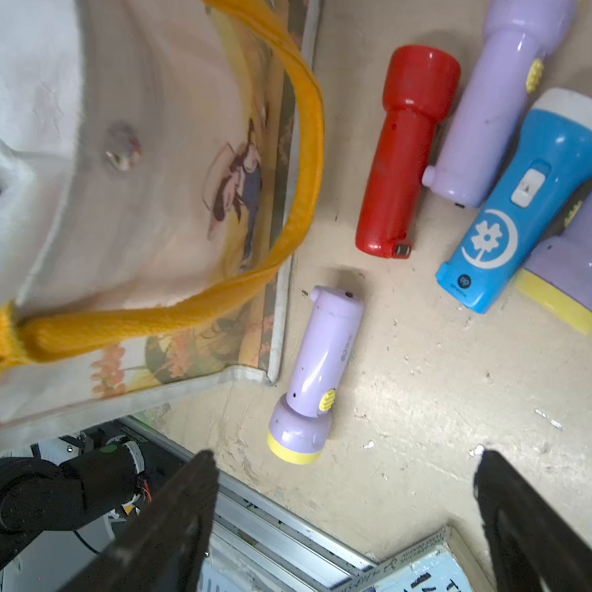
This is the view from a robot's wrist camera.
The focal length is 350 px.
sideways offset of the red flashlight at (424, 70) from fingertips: 43 millimeters right
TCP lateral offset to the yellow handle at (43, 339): 101 millimeters left
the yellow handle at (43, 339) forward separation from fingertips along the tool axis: 31 millimeters
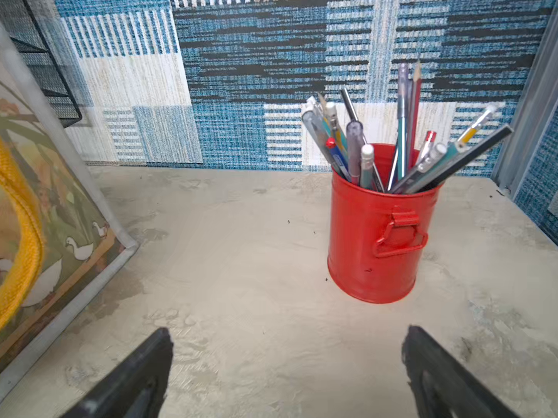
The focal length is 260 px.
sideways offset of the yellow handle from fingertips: 175 millimeters left
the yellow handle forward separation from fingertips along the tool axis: 86 millimeters
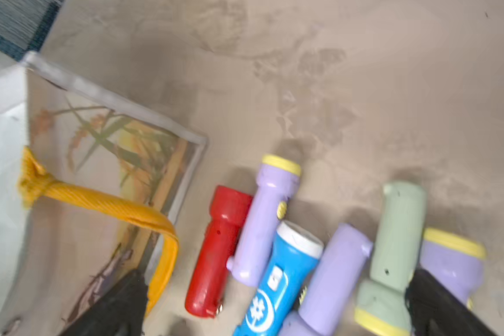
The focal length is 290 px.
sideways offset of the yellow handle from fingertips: 145 millimeters left
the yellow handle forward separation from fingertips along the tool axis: 78 millimeters
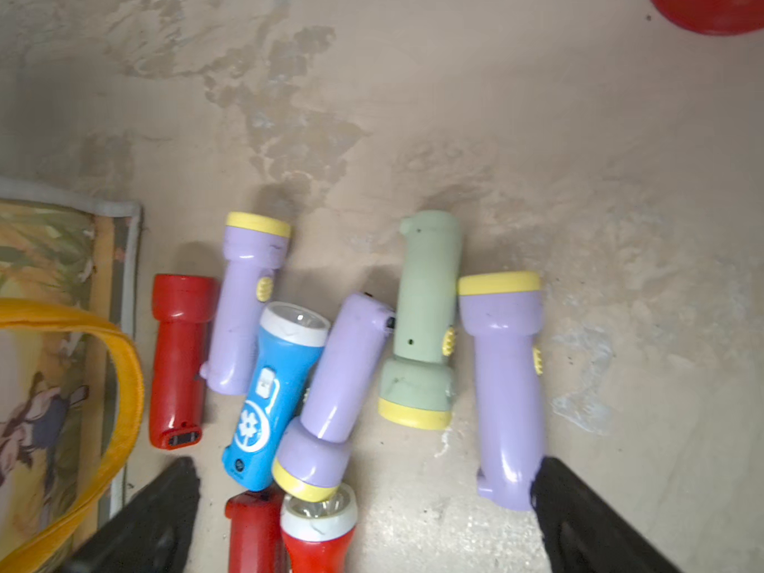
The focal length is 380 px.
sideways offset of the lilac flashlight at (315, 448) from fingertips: 33 millimeters left
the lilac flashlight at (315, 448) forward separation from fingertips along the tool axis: 98 millimeters
